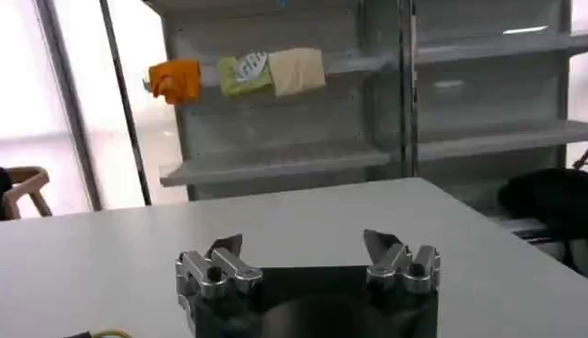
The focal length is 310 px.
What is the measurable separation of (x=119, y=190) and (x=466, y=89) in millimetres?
2007

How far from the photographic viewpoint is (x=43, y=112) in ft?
5.921

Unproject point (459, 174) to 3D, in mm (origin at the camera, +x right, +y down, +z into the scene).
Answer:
(851, 29, 1563)

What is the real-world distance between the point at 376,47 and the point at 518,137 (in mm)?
717

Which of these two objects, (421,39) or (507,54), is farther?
(421,39)

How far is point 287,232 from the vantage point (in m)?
0.481

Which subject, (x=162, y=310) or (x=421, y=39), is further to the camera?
(x=421, y=39)

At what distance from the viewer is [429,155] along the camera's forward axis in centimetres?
117.2

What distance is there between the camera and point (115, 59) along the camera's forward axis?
103.4cm

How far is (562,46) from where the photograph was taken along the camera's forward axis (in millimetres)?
1138

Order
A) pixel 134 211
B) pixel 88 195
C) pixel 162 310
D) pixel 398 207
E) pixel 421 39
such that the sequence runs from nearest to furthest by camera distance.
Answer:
1. pixel 162 310
2. pixel 398 207
3. pixel 134 211
4. pixel 421 39
5. pixel 88 195

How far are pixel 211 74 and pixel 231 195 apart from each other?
64.3cm

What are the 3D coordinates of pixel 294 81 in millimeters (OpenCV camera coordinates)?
(0, -320, 1139)

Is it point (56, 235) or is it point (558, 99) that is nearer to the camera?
point (56, 235)

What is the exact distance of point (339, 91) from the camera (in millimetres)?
1516

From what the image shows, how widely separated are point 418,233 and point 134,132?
101.7cm

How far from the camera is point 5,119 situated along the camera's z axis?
181.8 cm

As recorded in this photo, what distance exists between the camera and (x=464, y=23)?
1.456 meters

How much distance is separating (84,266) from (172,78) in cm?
83.9

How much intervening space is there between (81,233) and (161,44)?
1358 mm

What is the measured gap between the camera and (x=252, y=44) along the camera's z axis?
4.919 feet

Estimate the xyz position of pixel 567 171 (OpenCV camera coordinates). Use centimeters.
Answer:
(116.4, 1.2, 128.5)

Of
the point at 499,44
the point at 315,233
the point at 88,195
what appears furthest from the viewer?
the point at 88,195
